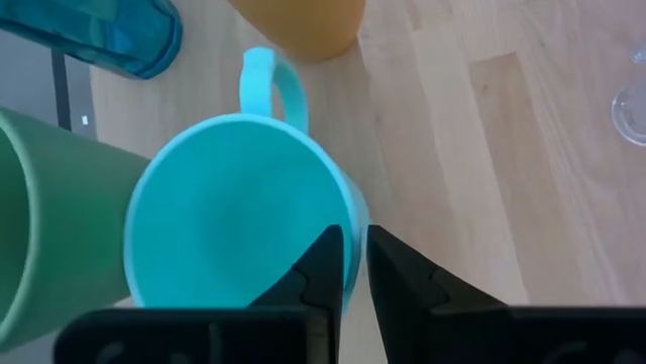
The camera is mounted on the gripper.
What's the difference between how far pixel (371, 207) is and how far the light blue mug near (233, 213) is from the camera?
Answer: 4 centimeters
Can you tell how much farther the camera is from pixel (366, 98) than from pixel (182, 225)?
Answer: 6 centimeters
Is pixel (88, 155) located more distant from the camera compared to pixel (544, 173)? Reply YES or NO.
Answer: NO
How far does pixel (54, 282) lie from the point of view of this shot?
Answer: 9 centimeters
